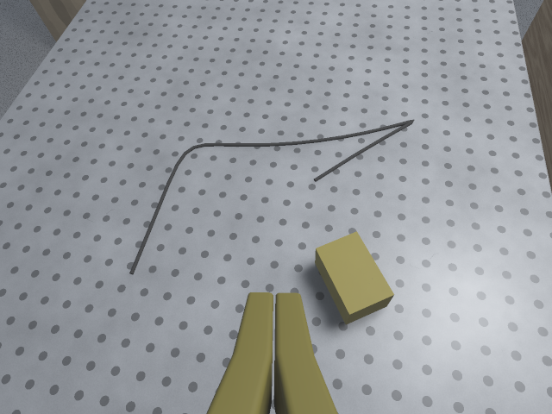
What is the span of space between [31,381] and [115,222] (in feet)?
0.455

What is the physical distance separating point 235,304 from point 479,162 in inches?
10.19

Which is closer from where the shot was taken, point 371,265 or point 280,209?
point 371,265

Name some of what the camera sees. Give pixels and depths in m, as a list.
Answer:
- block (353, 278): 0.280 m

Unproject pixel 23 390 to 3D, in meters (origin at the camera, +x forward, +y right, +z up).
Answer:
(0.285, -0.188, -0.137)

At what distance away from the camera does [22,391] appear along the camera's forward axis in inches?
11.22

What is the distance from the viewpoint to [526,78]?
1.343ft

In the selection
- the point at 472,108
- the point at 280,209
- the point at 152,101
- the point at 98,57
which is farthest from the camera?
the point at 98,57

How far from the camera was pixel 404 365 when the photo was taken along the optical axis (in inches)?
10.86

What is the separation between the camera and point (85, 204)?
1.203ft

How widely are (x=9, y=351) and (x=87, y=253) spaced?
0.304 ft

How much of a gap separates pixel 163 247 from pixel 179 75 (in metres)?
0.222

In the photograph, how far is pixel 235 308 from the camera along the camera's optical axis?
0.305 metres

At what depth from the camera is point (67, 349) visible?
0.298m

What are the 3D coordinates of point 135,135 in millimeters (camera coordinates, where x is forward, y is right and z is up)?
(407, -149, 76)

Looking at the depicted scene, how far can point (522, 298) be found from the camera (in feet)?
0.963

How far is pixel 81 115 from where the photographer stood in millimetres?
429

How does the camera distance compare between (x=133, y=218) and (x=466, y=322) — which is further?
(x=133, y=218)
